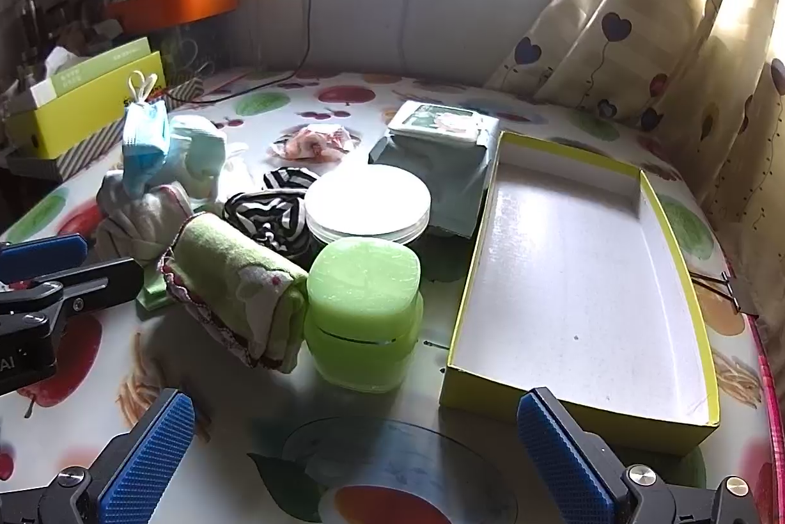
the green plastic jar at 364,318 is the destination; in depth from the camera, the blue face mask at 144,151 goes closer
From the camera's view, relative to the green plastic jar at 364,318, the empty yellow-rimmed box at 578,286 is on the right.
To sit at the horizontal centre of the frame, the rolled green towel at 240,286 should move right.
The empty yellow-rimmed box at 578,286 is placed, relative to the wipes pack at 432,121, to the right in this shot.
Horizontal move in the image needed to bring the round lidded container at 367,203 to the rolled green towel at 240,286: left.
